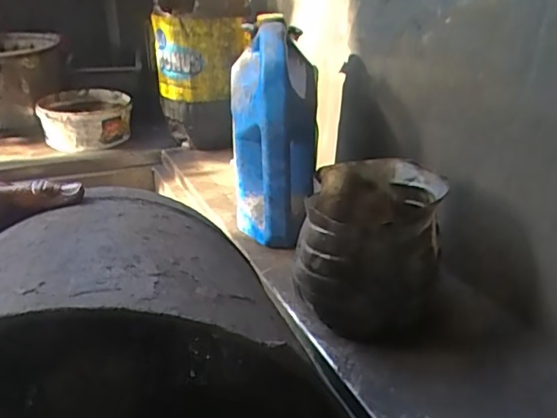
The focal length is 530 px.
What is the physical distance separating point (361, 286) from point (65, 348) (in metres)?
0.30

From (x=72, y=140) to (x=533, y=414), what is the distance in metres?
0.98

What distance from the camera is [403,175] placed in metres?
0.66

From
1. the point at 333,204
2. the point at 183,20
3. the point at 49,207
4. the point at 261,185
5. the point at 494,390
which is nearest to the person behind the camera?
the point at 49,207

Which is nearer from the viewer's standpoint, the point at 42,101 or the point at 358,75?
the point at 358,75

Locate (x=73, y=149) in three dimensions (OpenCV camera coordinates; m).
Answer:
(-0.441, -0.128, 1.134)

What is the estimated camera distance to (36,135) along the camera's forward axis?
3.867ft

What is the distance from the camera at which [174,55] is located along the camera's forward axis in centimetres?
104.8

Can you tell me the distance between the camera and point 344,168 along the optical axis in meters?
0.66

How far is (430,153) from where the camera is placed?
2.729 ft

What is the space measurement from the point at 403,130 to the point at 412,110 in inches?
1.92

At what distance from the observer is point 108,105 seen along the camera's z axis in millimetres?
1191

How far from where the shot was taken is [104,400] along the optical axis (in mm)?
511

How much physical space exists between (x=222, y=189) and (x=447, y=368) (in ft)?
1.74

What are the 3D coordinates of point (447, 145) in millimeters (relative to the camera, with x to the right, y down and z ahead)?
(252, -96, 799)

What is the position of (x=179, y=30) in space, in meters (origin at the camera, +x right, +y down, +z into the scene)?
(-0.194, -0.349, 1.032)

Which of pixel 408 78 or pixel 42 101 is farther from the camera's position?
pixel 42 101

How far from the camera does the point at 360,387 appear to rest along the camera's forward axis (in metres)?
0.55

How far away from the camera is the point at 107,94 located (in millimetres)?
1262

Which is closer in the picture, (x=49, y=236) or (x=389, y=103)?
(x=49, y=236)

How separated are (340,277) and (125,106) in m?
0.80

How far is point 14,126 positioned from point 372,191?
883mm

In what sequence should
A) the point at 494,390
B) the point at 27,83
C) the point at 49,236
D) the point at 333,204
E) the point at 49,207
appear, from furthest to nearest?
the point at 27,83
the point at 333,204
the point at 494,390
the point at 49,207
the point at 49,236
